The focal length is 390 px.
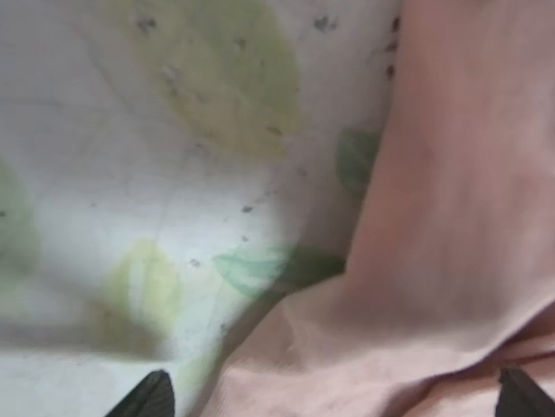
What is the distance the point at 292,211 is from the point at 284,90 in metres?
0.03

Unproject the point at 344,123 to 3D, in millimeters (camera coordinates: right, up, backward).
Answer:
(13, 15, -74)

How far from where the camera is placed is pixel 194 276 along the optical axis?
0.309 feet

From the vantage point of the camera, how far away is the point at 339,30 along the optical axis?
0.06 m

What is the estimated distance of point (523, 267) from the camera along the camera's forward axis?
8.4 centimetres

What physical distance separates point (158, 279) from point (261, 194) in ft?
0.10

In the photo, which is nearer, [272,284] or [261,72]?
[261,72]

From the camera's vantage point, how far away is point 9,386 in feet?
0.36

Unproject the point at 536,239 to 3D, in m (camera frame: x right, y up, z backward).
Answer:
(0.057, -0.007, -0.080)

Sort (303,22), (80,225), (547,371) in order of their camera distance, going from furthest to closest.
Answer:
1. (547,371)
2. (80,225)
3. (303,22)

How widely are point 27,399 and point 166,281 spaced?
5.1 centimetres

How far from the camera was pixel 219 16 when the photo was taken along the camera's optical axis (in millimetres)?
60

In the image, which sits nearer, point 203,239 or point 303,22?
point 303,22

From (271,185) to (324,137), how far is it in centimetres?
1.4

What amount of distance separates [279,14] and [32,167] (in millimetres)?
48

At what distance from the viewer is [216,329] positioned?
10.7 cm

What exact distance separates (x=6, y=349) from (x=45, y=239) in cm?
3.3

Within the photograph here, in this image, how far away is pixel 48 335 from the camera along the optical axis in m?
0.10

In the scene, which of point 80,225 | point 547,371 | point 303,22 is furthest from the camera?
point 547,371

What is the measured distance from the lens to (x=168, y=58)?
0.207 feet

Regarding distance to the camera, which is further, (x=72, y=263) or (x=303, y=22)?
(x=72, y=263)

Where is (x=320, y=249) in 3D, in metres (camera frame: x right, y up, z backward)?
(0.011, -0.009, -0.094)

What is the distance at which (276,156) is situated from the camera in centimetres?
7.7
